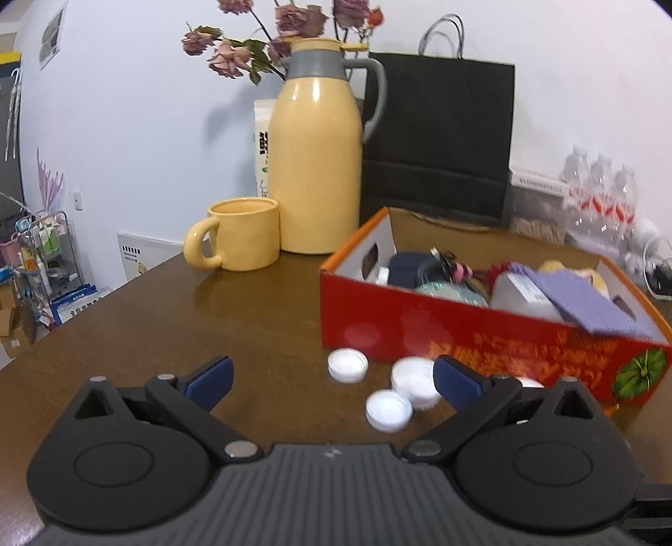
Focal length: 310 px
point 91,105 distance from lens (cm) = 81.5
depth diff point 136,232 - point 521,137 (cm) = 48.8
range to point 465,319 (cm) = 19.7
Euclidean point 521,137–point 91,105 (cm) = 143.3
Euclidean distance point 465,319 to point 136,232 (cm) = 113.1
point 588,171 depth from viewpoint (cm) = 42.8
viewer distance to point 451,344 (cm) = 21.0
